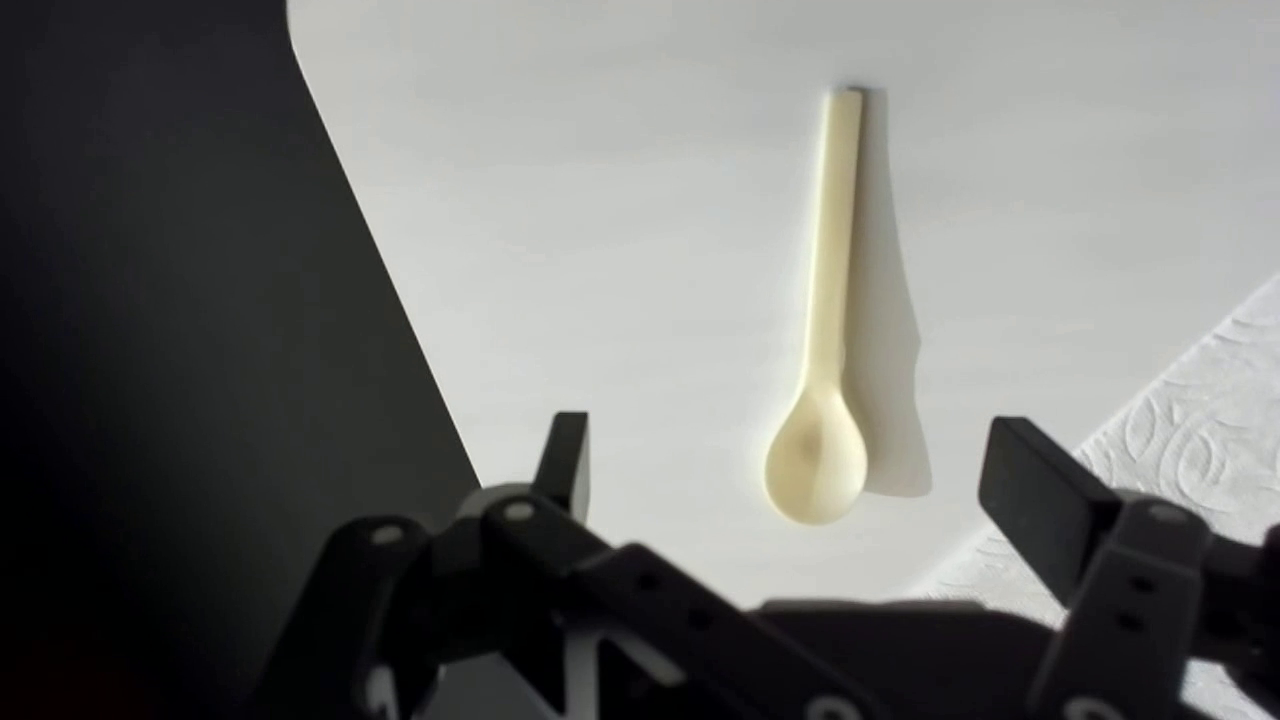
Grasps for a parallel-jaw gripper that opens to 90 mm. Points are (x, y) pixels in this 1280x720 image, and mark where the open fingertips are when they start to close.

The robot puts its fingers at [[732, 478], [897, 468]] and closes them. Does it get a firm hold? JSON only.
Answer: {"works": true}

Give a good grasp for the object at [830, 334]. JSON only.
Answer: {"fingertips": [[699, 426], [938, 442]]}

